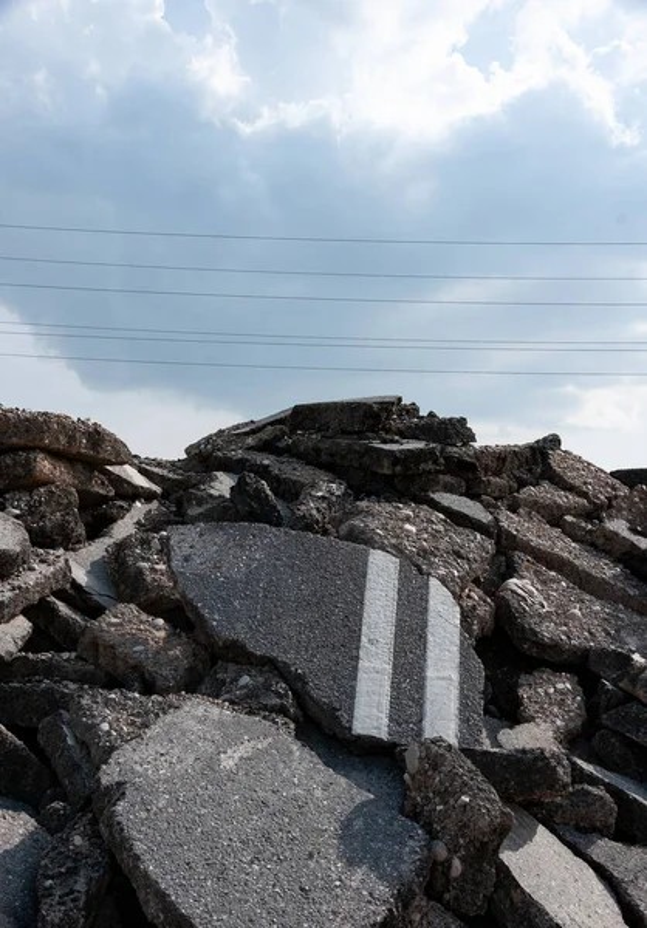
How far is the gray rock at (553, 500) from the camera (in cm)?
434.6
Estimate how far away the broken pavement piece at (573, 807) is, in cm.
243.8
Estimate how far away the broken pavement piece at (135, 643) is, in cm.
260.0
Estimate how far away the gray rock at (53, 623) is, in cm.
283.4
